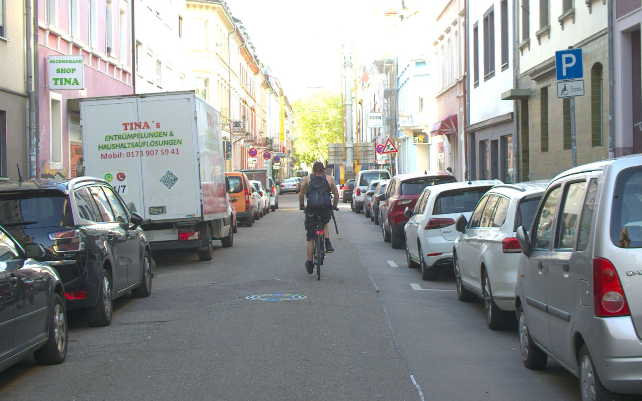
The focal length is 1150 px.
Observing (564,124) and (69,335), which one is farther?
(564,124)

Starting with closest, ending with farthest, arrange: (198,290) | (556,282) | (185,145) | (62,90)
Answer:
1. (556,282)
2. (198,290)
3. (185,145)
4. (62,90)

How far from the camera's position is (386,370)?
29.6ft

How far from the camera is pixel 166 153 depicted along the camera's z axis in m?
21.1

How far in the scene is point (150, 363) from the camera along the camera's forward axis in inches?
371

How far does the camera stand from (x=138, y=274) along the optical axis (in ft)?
45.8

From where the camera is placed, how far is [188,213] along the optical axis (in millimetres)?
21076

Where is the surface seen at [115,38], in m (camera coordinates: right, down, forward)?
(-6.12, -4.74, 34.52)

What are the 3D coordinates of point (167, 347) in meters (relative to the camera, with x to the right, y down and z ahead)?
(-1.39, 1.37, 10.45)

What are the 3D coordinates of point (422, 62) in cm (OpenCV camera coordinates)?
(633, -816, 7013)

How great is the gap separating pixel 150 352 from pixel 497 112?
28.7 meters

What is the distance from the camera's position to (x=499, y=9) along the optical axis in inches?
1446

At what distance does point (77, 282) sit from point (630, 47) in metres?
12.5

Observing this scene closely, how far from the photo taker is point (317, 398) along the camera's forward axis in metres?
7.84

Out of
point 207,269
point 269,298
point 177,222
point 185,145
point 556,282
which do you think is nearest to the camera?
point 556,282

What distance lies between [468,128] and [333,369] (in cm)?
3656

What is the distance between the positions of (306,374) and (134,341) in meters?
2.70

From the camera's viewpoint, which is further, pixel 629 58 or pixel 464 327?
pixel 629 58

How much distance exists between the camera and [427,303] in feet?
45.1

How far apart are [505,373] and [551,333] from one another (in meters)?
0.84

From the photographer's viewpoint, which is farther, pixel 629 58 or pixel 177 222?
pixel 177 222

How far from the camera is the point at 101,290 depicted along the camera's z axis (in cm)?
1187

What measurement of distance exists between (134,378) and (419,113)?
203 ft
